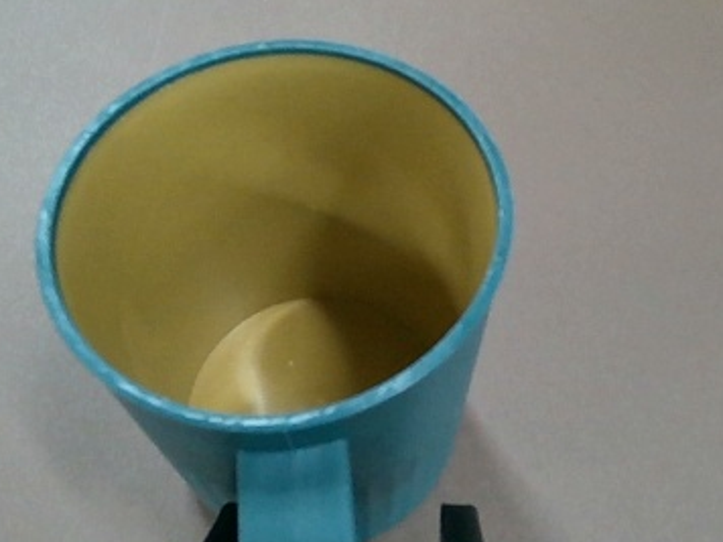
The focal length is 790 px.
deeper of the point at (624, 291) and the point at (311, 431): the point at (624, 291)
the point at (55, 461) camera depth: 8.5 inches
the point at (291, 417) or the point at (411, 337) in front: the point at (291, 417)
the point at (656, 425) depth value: 8.4 inches
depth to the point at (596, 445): 8.3 inches
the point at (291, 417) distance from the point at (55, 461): 5.0 inches
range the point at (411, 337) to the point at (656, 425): 2.8 inches
